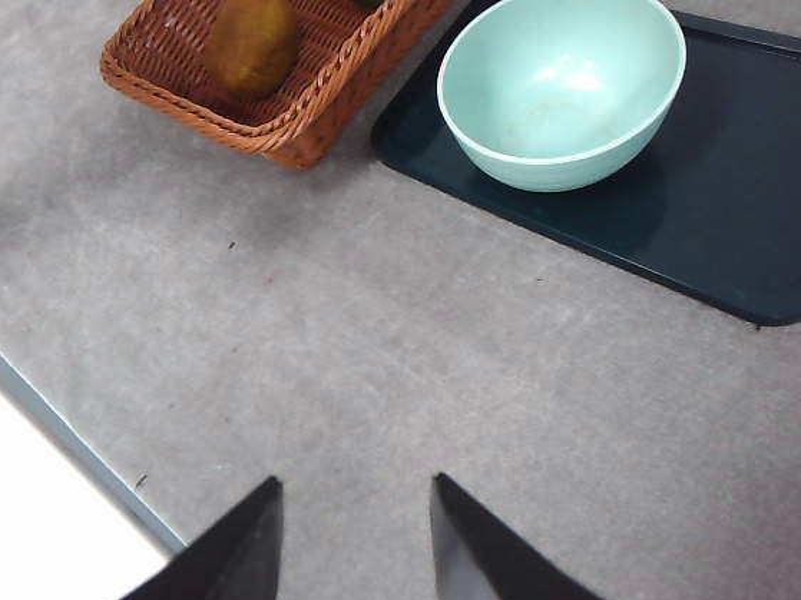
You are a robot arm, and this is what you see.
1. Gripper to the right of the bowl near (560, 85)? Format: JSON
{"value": false}
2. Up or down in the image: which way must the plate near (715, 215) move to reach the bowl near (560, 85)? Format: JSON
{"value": "up"}
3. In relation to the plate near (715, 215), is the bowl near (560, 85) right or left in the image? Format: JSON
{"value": "left"}
